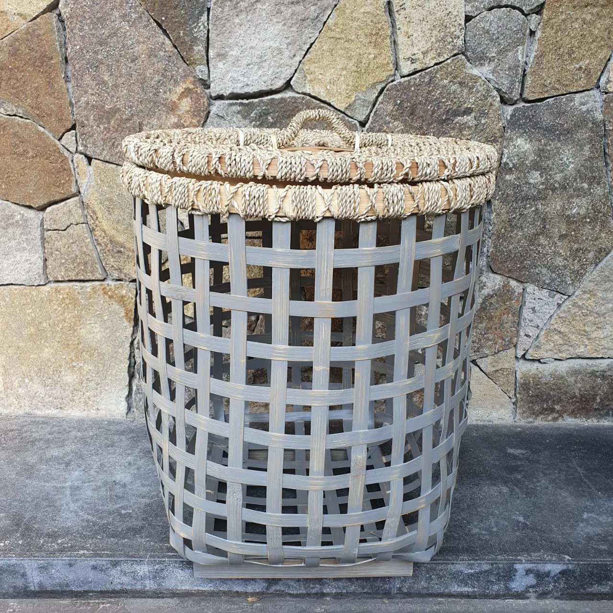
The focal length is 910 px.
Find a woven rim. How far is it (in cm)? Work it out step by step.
Location: (308, 195)
Edge pixels: (127, 189), (486, 198)
Size in pixels = sqrt((486 - 127)^2 + (198 - 189)^2) = 359 px
Actual size ≈ 37.3 cm
Depth = focal length * actual size / size in pixels = 910 * 37.3 / 359 = 94.5 cm
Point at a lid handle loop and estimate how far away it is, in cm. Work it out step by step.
Location: (335, 127)
Edge pixels: (287, 124), (391, 139)
Size in pixels = sqrt((391 - 287)^2 + (139 - 124)^2) = 105 px
Actual size ≈ 13.3 cm
Depth = focal length * actual size / size in pixels = 910 * 13.3 / 105 = 115.3 cm
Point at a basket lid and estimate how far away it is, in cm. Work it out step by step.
Location: (310, 155)
Edge pixels: (123, 149), (497, 158)
Size in pixels = sqrt((497 - 123)^2 + (158 - 149)^2) = 374 px
Actual size ≈ 40.7 cm
Depth = focal length * actual size / size in pixels = 910 * 40.7 / 374 = 99.0 cm
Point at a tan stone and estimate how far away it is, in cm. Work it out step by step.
Location: (110, 219)
Edge pixels: (99, 161), (122, 278)
Size in pixels = sqrt((122 - 99)^2 + (278 - 161)^2) = 119 px
Actual size ≈ 18.3 cm
Depth = focal length * actual size / size in pixels = 910 * 18.3 / 119 = 139.9 cm
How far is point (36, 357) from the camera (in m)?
1.45
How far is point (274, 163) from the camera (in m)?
0.94
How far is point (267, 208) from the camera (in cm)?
93.9
